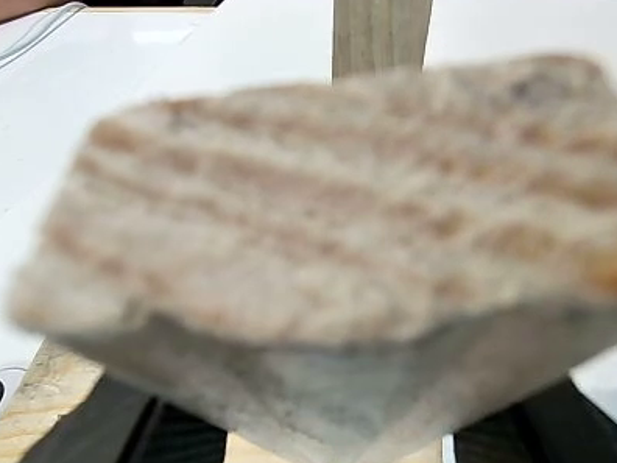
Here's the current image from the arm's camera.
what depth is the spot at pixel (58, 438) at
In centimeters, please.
Estimated at 5.9 cm.
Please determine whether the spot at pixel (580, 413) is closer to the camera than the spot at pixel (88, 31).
Yes.
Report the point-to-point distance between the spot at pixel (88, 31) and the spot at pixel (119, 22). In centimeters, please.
The distance is about 4.0 cm.
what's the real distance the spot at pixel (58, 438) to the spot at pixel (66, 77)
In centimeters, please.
It comes to 59.0 cm.
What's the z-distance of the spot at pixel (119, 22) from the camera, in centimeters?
I'd say 65.1 cm.
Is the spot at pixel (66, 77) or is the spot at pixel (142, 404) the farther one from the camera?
That's the spot at pixel (66, 77).
